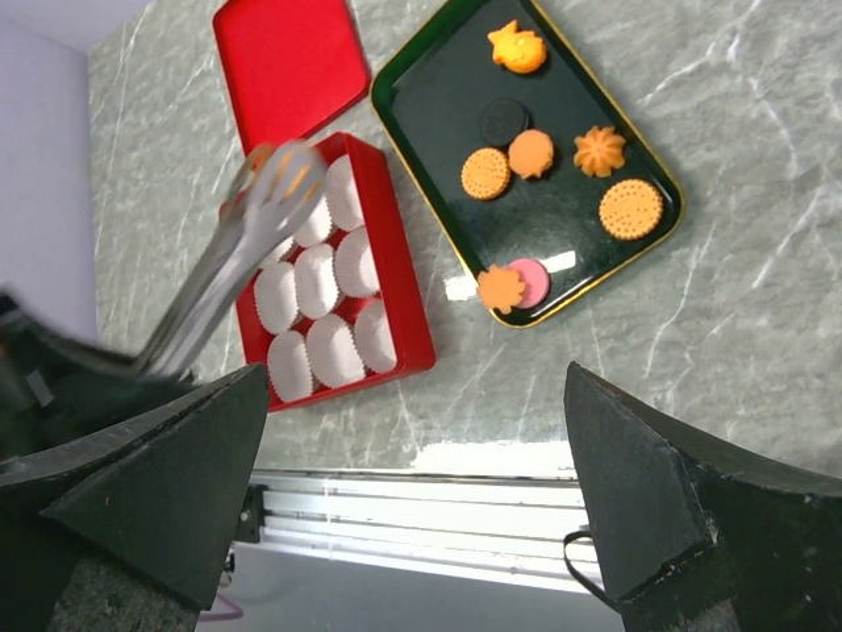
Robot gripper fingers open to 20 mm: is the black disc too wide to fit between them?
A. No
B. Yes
B. Yes
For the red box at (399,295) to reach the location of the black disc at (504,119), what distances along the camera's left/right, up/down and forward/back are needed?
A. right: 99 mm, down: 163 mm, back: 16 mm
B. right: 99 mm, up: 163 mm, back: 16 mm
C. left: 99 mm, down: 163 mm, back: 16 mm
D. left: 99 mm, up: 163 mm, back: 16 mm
B. right: 99 mm, up: 163 mm, back: 16 mm
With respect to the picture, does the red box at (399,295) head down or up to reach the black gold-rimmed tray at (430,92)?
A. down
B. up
B. up
